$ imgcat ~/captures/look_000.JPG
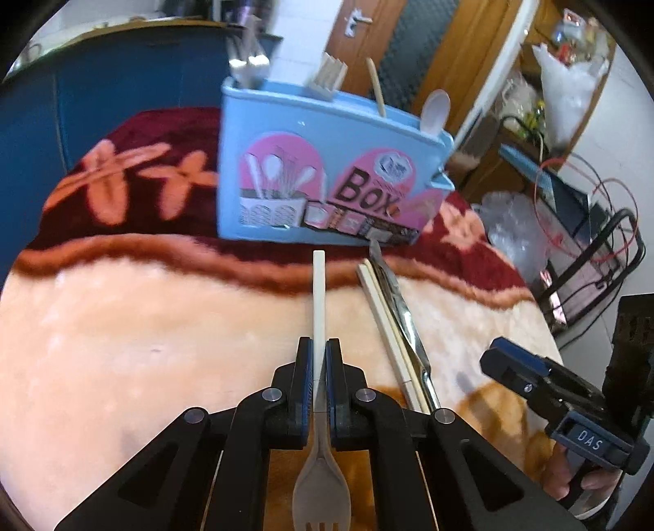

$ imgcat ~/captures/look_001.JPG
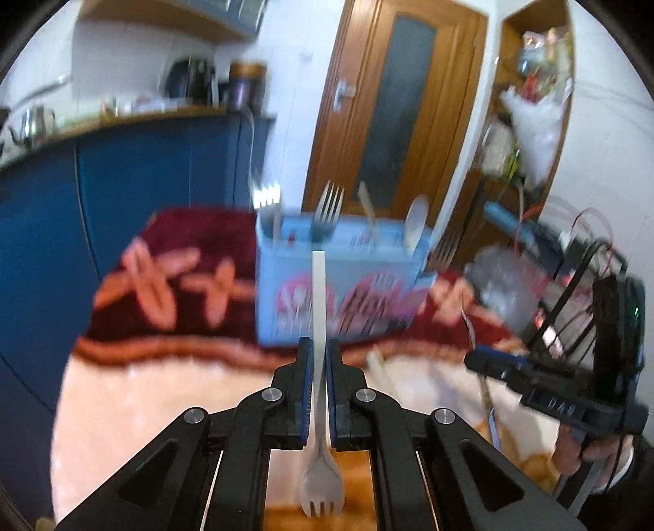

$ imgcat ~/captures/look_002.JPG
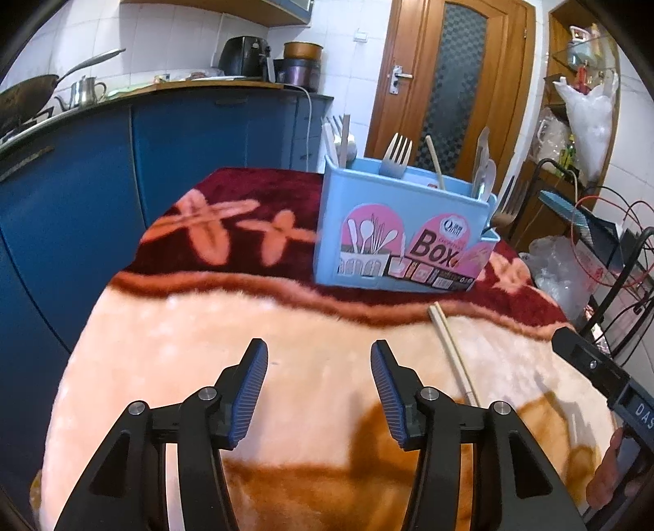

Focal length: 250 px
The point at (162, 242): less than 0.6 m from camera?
yes
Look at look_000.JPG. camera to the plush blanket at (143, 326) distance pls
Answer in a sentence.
Relative to the camera, the plush blanket at (143, 326) sits at a depth of 0.113 m.
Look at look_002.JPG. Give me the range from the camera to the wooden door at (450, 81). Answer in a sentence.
Relative to the camera, the wooden door at (450, 81) sits at a depth of 0.903 m.
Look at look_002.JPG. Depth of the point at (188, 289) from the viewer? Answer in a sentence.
The distance between the lens and the point at (188, 289) is 0.194 m.
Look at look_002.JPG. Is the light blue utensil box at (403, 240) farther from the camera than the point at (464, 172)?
no
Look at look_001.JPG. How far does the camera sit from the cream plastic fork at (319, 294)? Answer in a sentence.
The cream plastic fork at (319, 294) appears at a camera distance of 0.111 m.
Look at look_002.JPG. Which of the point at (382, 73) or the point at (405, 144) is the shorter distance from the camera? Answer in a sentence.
The nearer to the camera, of the point at (382, 73) and the point at (405, 144), is the point at (405, 144).
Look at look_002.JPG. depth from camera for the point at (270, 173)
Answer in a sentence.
Looking through the camera, the point at (270, 173) is about 0.438 m away.
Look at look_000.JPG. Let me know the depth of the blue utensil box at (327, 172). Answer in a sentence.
The depth of the blue utensil box at (327, 172) is 0.145 m.
